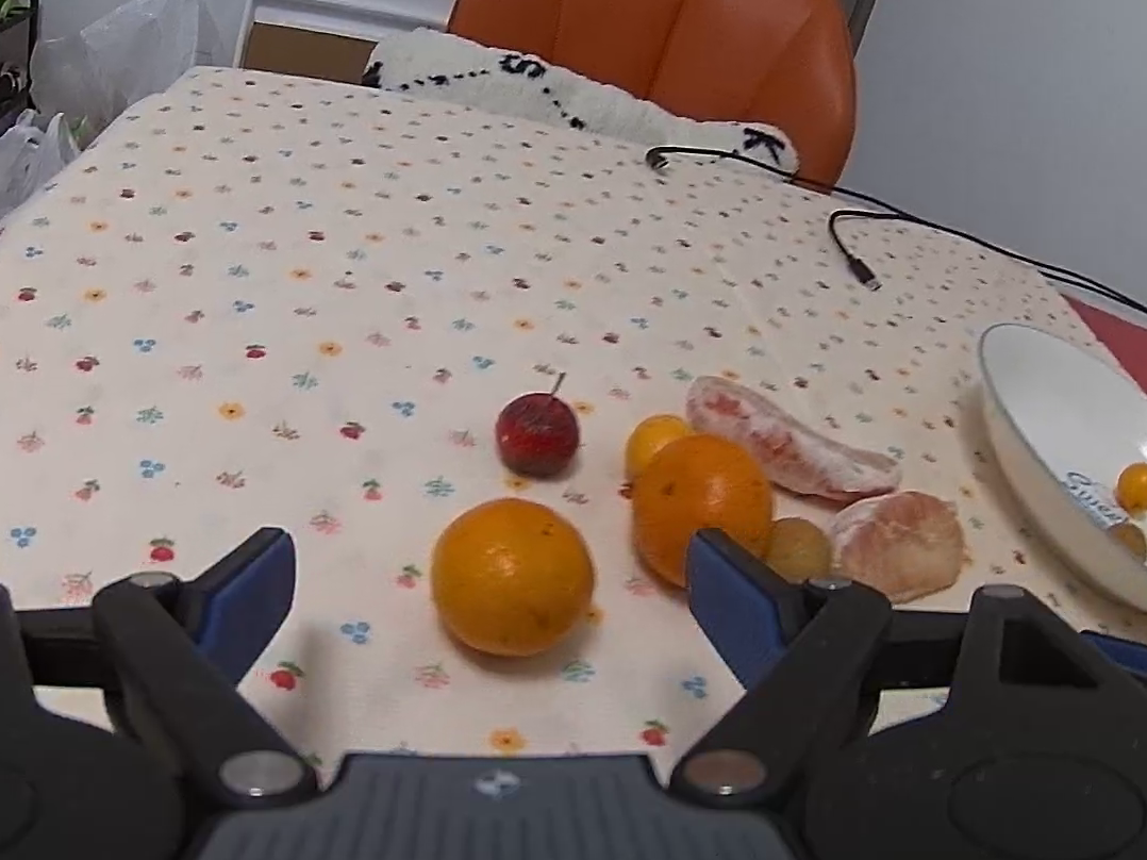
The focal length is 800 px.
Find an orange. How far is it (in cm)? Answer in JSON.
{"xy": [511, 566], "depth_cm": 17.2}
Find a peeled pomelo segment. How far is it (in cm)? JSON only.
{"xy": [807, 461], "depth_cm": 25.4}
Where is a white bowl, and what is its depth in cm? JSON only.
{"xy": [1066, 423], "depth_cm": 34.9}
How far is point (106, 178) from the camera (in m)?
0.323
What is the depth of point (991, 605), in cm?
8.6
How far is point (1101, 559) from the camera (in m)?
0.232
